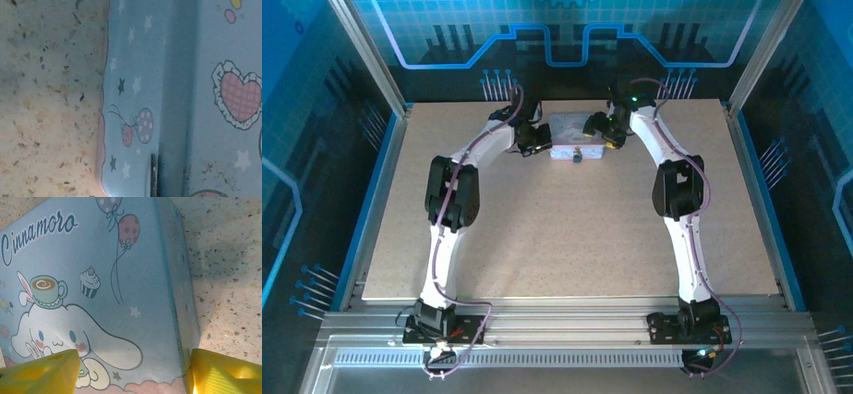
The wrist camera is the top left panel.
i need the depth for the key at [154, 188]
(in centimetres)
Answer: Maybe 8.7 cm.
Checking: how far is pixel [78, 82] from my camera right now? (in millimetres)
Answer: Close to 148 mm.
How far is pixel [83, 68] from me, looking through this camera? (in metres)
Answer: Depth: 0.149 m.
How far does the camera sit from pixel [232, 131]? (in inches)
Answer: Approximately 3.4 in.
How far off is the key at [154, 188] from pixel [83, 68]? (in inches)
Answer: My estimate is 3.0 in.
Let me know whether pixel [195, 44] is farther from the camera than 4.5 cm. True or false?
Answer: true
